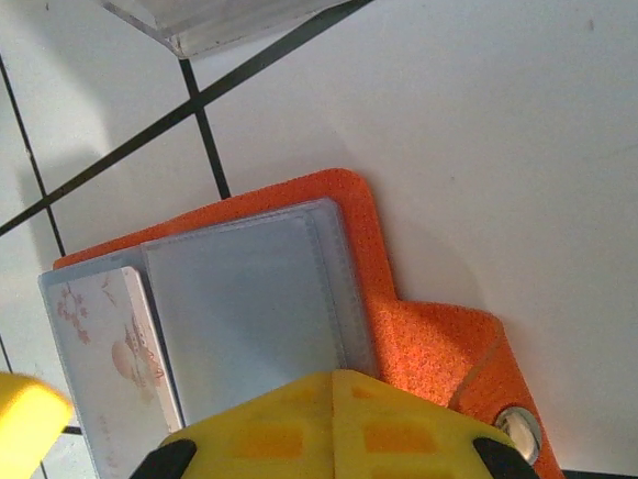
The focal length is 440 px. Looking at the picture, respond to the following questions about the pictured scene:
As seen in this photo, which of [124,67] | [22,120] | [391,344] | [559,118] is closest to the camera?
[559,118]

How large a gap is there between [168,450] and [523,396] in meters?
0.063

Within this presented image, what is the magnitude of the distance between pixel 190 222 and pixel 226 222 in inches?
0.58

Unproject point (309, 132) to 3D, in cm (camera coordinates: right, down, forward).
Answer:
(-0.2, -2.4, 9.7)

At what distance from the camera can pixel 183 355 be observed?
4.92 inches

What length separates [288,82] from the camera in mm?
98

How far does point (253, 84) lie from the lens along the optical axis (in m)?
0.104

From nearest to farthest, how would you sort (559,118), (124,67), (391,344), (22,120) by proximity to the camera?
(559,118), (391,344), (124,67), (22,120)

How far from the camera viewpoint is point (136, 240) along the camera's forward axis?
0.453 ft

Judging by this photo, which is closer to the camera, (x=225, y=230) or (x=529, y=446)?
(x=529, y=446)

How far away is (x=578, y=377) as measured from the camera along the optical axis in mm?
76

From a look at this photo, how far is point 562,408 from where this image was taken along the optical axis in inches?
3.09

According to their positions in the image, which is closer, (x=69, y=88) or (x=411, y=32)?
(x=411, y=32)

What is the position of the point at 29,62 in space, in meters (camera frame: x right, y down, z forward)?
(-0.108, -0.066, 0.160)

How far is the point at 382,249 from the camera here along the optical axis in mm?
90

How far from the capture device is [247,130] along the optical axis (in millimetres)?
108

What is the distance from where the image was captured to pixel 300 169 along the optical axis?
10.1 cm

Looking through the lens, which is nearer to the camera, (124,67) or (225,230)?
(225,230)

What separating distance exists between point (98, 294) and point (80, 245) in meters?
0.031

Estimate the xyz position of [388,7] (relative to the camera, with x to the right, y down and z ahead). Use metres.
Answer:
(0.013, -0.044, 0.082)

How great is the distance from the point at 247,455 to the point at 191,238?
65mm

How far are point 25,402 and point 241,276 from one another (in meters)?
0.058

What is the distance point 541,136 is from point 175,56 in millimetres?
94
